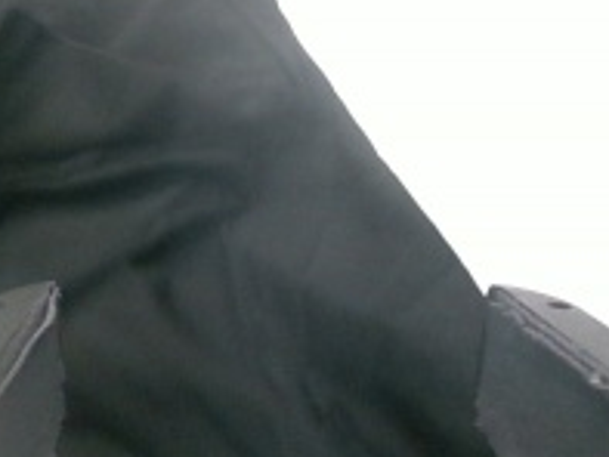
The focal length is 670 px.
Is the surface at (576, 335) in excess of 20cm from the lens? Return a boolean. false
Measure how far the surface at (236, 248) and the surface at (221, 72) are from each other. Answer in a sentence. The direct distance between the surface at (236, 248) and the surface at (221, 72) works out to 6.0cm.
Tell me which of the surface at (378, 356) and the surface at (236, 248) is more distant from the lens. Answer in a sentence. Measured from the camera, the farther of the surface at (378, 356) and the surface at (236, 248) is the surface at (236, 248).
Depth estimate for the surface at (81, 146), please. Answer in a sentence. In camera coordinates, the surface at (81, 146) has a depth of 18.8cm.
Estimate the distance between the camera and the surface at (332, 69). Tell me briefly. The depth at the surface at (332, 69) is 23.2cm.
